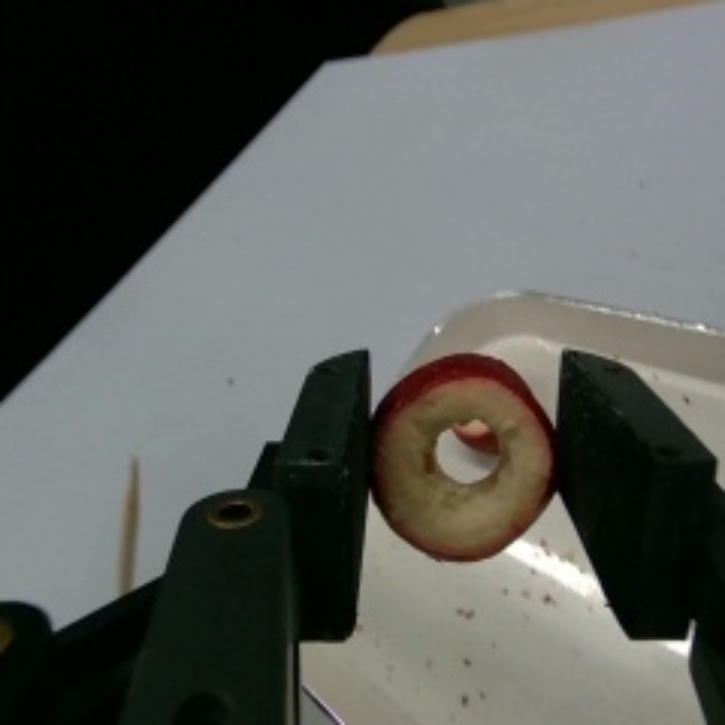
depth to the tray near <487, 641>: 18.5cm
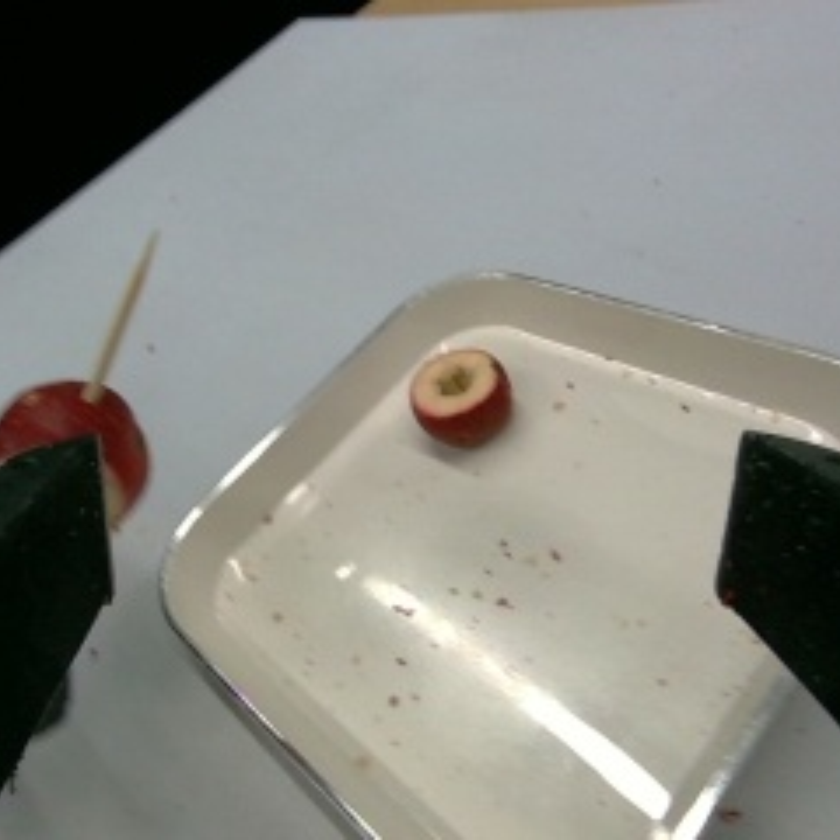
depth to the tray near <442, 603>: 19.4cm
